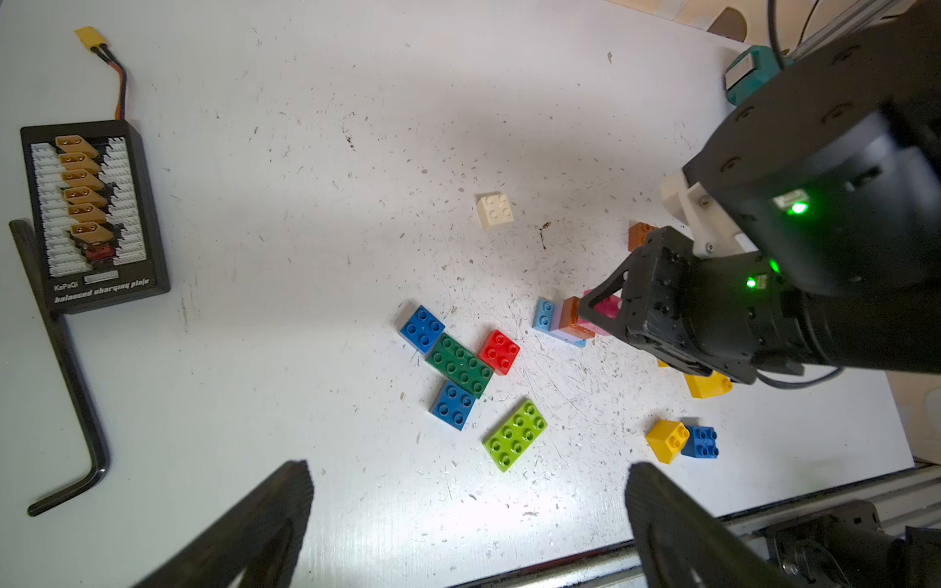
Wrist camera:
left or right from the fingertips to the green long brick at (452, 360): left
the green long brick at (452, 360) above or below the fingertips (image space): above
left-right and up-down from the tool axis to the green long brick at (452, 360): 0.6 inches left and 4.3 inches down
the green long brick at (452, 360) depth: 12.5 inches
